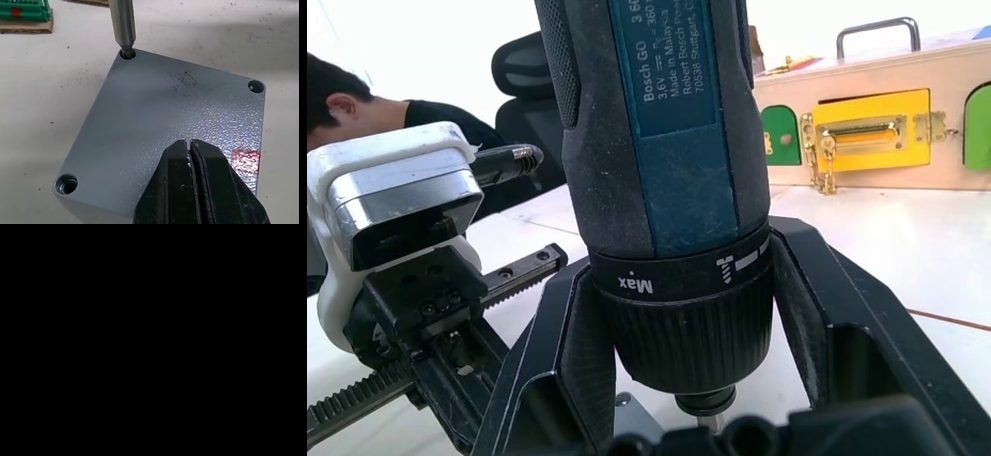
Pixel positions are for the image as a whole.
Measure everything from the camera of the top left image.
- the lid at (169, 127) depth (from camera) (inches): 4
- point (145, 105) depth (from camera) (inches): 5
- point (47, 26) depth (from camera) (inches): 8
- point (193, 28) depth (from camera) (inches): 9
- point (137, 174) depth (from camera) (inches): 4
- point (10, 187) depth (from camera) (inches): 6
